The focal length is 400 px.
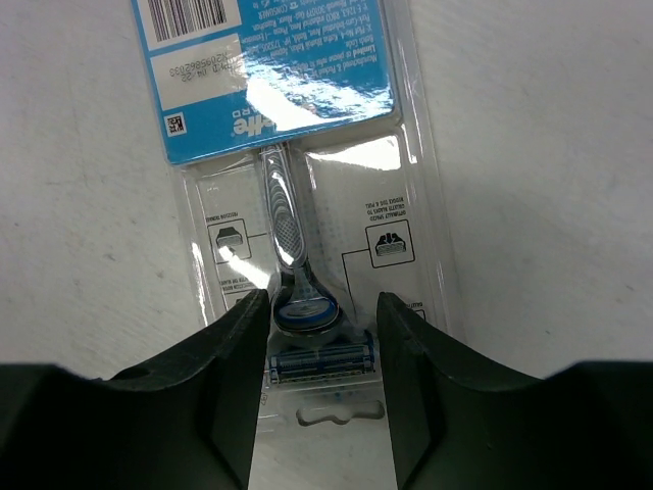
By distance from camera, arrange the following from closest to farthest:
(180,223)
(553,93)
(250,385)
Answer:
1. (250,385)
2. (553,93)
3. (180,223)

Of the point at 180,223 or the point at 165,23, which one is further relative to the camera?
the point at 180,223

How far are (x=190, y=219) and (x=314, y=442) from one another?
107 millimetres

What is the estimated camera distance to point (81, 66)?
164mm

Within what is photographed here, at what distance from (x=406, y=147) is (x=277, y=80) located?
2.13 inches

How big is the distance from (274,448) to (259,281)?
0.243 ft

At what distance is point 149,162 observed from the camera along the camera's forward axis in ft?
0.540

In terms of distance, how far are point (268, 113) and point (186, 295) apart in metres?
0.086

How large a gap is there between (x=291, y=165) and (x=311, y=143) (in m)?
0.011

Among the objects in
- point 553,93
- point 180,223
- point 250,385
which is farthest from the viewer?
point 180,223

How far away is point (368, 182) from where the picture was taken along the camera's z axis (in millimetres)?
154

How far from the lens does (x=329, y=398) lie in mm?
167

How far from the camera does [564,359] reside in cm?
15.3

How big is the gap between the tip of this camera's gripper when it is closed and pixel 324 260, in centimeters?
1.5

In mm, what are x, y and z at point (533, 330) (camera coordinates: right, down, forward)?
(80, 33, 153)

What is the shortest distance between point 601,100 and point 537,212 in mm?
44

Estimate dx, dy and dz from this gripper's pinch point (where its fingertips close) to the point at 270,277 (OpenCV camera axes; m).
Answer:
(-0.019, -0.005, 0.014)

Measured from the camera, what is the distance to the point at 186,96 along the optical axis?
0.430 ft

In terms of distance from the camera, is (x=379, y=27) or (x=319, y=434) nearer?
(x=379, y=27)

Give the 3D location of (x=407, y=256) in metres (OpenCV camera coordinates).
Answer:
(0.032, 0.005, 0.156)

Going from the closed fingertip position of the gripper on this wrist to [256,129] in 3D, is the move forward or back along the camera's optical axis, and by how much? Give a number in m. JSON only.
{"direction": "back", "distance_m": 0.019}

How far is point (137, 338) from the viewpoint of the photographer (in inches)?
6.89

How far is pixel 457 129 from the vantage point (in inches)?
5.82

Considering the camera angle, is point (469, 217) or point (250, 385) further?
point (469, 217)

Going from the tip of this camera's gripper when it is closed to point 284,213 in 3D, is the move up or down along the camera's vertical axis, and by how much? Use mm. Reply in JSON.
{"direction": "up", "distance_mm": 29}

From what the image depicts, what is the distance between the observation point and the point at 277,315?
142 mm

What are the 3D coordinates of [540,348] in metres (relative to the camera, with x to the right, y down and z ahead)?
(0.083, 0.040, 0.153)
